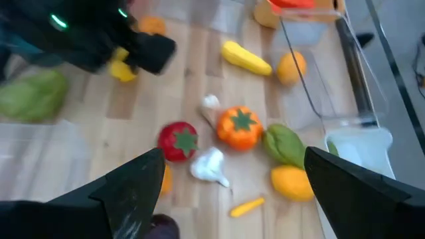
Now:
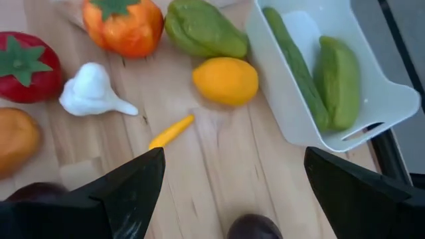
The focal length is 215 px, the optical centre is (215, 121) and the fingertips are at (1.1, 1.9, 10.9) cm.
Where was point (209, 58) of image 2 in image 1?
[284, 164]
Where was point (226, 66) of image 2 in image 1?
[297, 174]
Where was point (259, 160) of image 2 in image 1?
out of view
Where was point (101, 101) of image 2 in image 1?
[215, 174]
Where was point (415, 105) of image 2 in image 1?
out of view
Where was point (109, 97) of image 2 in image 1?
[220, 172]
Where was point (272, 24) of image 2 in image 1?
[330, 150]
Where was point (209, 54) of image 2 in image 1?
[285, 162]
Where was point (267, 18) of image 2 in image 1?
[328, 148]
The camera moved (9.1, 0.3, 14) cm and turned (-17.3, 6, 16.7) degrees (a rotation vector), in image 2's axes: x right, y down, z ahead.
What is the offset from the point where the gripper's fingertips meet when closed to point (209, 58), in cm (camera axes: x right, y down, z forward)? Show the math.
Match in image 1: (284, 164)
Lens distortion: small
With the camera's turn undone = (284, 164) rotated by (17.3, -6, -16.7) degrees = (260, 81)
Shift in x = 260 - 209 = 51 px
Pixels from centre = 260 - 215 = 45 px
Depth = (focal length * move right - pixels from centre * move ahead) / shift = (215 * 9.1 - 45 * 14) / 51 = (1956.5 - 630) / 51 = 1326.5 / 51 = 26.0 cm
Right of the camera = (x - centre x) * depth / focal length = (209 - 215) * 26.0 / 215 = -0.7 cm
Down from the camera = (y - centre y) * depth / focal length = (58 - 121) * 26.0 / 215 = -7.6 cm
From the fingertips = (right, down, depth) - fingertips = (-0.7, -7.6, 26.0) - (1.1, 1.9, 10.9) = (-1.8, -9.5, 15.1) cm
Between the fingers? no
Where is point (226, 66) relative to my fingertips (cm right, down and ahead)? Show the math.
Match in image 1: (297, 174)
Lens distortion: small
With the camera's turn undone = (297, 174) rotated by (17.3, -6, -16.7) degrees = (273, 87)
Shift in x = 273 - 226 = 47 px
Pixels from centre = 273 - 215 = 58 px
Depth = (focal length * move right - pixels from centre * move ahead) / shift = (215 * 9.1 - 58 * 14) / 47 = (1956.5 - 812) / 47 = 1144.5 / 47 = 24.4 cm
Right of the camera = (x - centre x) * depth / focal length = (226 - 215) * 24.4 / 215 = 1.2 cm
Down from the camera = (y - centre y) * depth / focal length = (66 - 121) * 24.4 / 215 = -6.2 cm
From the fingertips = (right, down, depth) - fingertips = (1.2, -6.2, 24.4) - (1.1, 1.9, 10.9) = (0.1, -8.1, 13.5) cm
Between the fingers? no
